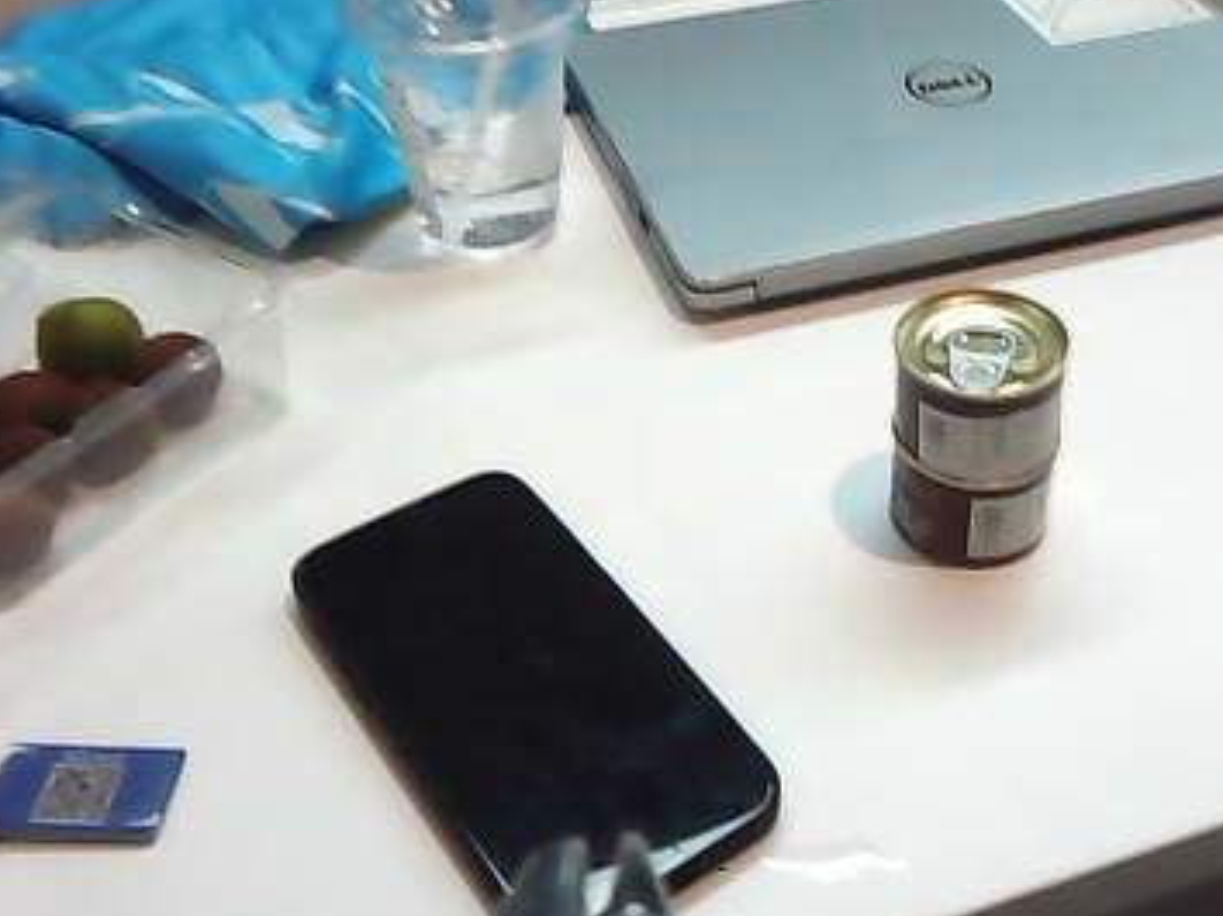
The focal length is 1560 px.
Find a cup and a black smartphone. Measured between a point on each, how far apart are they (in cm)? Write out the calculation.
Cup: at (468, 43), depth ≈ 58.7 cm
Black smartphone: at (516, 682), depth ≈ 45.7 cm
Offset in the image plane ≈ 20.9 cm
Depth offset = 58.7 - 45.7 = 13.0 cm
Total distance = √(offset in the image plane² + depth offset²) = √(20.9² + 13.0²) = 24.6 cm
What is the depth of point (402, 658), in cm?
46.4
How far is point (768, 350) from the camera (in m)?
0.600
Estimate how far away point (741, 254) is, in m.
0.616
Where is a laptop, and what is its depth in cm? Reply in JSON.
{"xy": [837, 139], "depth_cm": 68.7}
